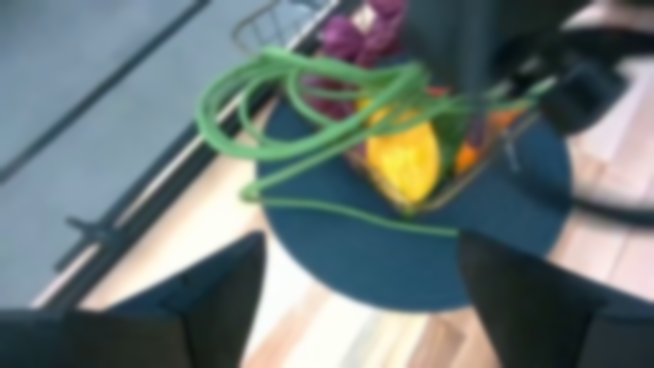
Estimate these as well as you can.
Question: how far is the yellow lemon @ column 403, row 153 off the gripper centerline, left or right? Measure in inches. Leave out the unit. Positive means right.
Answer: 2.3

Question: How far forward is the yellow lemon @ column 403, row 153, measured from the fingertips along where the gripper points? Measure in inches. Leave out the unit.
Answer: 8.2

